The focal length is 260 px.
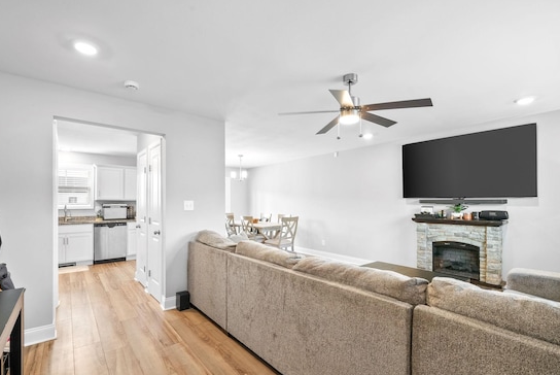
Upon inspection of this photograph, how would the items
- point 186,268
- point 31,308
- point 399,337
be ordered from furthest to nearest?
1. point 186,268
2. point 31,308
3. point 399,337

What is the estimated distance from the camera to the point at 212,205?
3520 mm

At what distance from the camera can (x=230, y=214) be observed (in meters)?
6.87

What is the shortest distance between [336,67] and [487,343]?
210 cm

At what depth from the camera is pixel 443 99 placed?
3099 mm

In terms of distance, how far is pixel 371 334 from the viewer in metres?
1.29

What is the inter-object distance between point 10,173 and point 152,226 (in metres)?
1.54

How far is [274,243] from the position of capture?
569cm

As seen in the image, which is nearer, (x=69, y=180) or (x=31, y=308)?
(x=31, y=308)

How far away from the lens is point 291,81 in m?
2.58

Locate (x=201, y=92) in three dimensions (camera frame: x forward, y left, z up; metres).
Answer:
(2.76, 0.82, 0.97)

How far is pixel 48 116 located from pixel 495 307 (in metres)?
3.51

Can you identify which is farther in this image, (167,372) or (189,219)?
(189,219)

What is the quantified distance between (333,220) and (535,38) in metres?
4.60

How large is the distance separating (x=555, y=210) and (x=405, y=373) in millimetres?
3846

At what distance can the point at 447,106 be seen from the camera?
3.33 metres

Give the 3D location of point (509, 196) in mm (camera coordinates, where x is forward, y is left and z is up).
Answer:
(3845, -3242, -137)

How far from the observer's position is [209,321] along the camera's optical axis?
2709mm

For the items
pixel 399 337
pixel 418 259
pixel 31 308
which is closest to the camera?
pixel 399 337

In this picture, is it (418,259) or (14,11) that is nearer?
(14,11)

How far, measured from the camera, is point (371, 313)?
130 centimetres

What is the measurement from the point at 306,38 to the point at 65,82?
7.51ft

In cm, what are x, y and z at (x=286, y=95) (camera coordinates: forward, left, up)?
(290, -7, 98)
